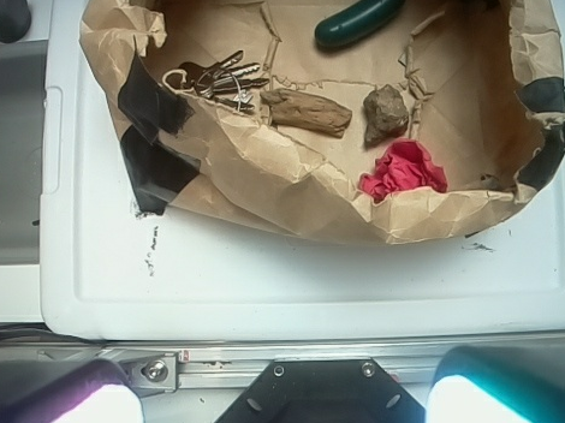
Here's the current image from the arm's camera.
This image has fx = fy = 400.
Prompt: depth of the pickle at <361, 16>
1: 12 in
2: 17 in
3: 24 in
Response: 1: 12 in

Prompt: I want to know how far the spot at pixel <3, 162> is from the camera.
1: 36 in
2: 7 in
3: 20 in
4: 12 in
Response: 4: 12 in

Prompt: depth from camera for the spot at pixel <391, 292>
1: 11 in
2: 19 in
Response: 1: 11 in

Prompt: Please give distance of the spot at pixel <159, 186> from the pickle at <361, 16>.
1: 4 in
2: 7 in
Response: 2: 7 in

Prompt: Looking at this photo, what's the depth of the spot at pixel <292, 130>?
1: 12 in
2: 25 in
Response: 1: 12 in

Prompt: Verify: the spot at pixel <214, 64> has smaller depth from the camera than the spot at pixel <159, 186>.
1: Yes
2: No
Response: 2: No

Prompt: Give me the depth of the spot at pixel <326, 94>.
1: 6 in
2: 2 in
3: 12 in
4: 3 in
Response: 3: 12 in

